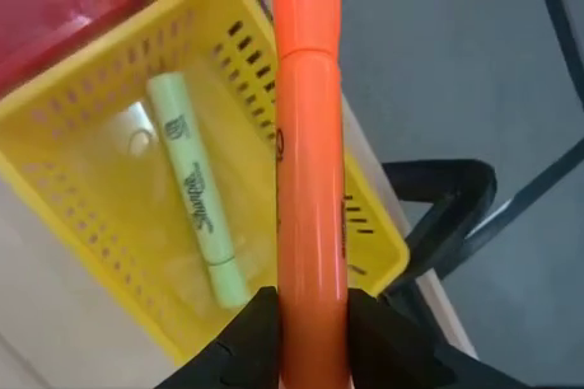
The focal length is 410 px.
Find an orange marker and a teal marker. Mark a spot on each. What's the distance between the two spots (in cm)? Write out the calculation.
Orange marker: at (312, 265), depth ≈ 9.4 cm
Teal marker: at (164, 87), depth ≈ 19.1 cm
Gap across the image ≈ 9.5 cm
Depth gap = 19.1 - 9.4 = 9.7 cm
Distance = √(gap across the image² + depth gap²) = √(9.5² + 9.7²) = 13.6 cm
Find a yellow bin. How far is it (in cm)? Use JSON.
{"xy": [65, 137], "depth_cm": 18.4}
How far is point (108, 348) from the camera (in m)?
0.213
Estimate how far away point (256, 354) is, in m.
0.070
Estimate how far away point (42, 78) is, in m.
0.139
